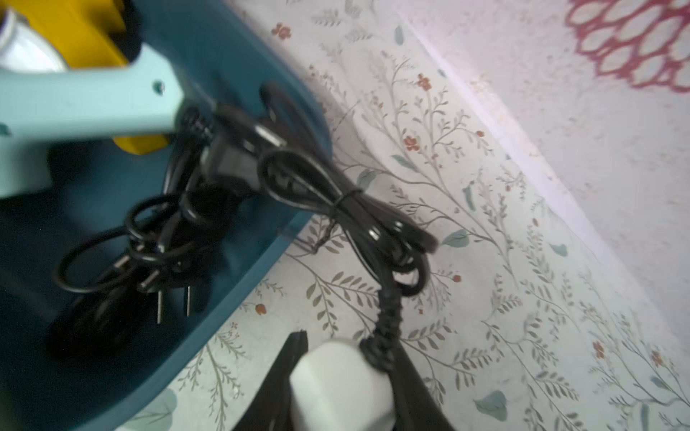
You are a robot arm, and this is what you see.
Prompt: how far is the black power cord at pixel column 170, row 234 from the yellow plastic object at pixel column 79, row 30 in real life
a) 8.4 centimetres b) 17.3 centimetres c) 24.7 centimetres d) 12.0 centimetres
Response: d) 12.0 centimetres

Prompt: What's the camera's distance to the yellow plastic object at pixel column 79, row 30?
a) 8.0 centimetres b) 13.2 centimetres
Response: b) 13.2 centimetres

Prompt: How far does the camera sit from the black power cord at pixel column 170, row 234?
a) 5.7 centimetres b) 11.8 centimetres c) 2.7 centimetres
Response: b) 11.8 centimetres

